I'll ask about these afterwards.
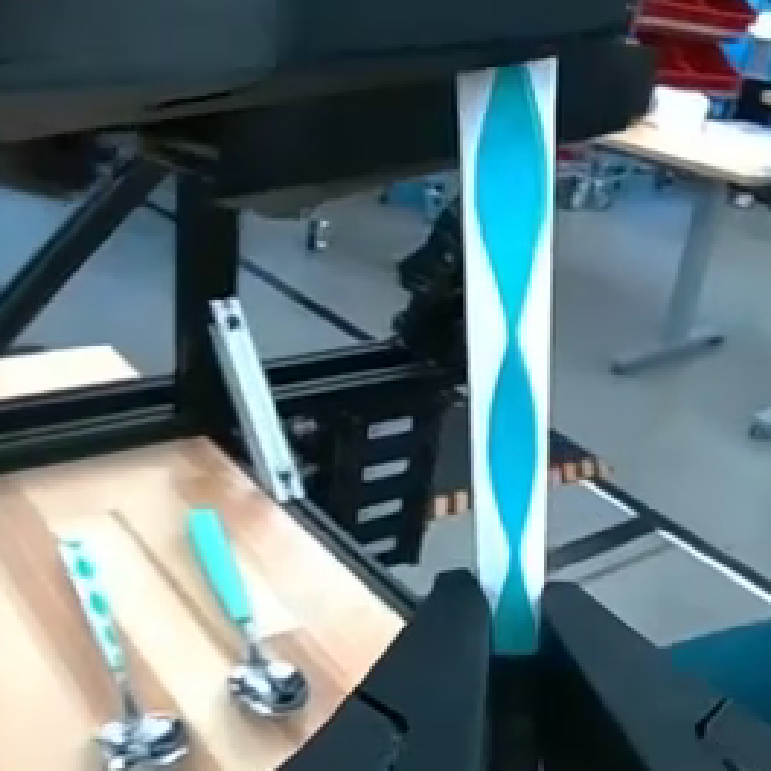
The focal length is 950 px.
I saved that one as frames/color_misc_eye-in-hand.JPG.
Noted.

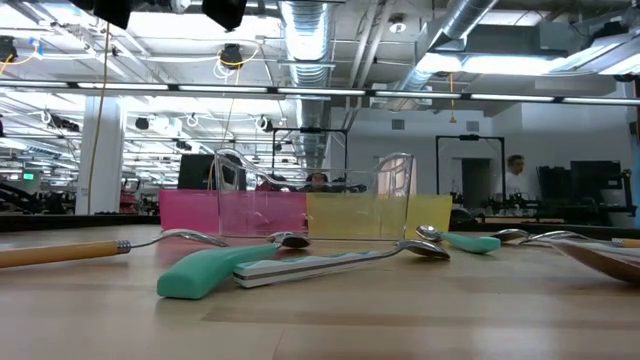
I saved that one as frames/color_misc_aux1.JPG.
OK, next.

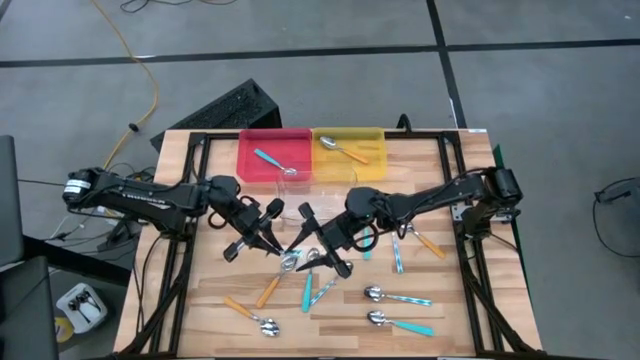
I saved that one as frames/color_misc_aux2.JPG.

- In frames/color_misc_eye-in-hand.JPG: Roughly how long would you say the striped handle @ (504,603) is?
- 2.3 inches
